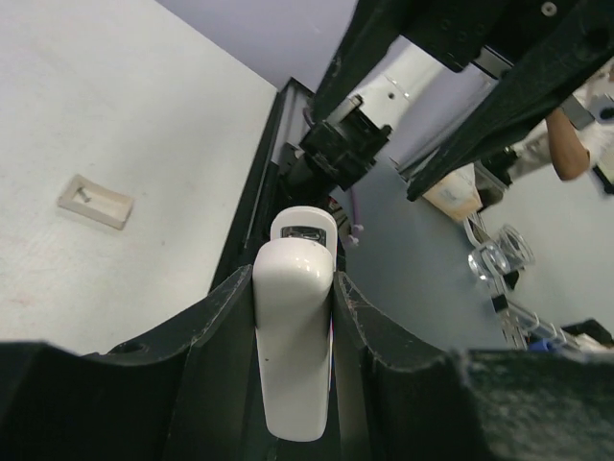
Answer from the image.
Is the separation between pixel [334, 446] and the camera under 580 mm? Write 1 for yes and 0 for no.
1
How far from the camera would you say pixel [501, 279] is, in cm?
76.7
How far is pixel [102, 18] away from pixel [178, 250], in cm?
34.8
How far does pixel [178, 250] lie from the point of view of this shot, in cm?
36.3
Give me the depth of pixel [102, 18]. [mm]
483
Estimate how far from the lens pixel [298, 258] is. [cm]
12.6
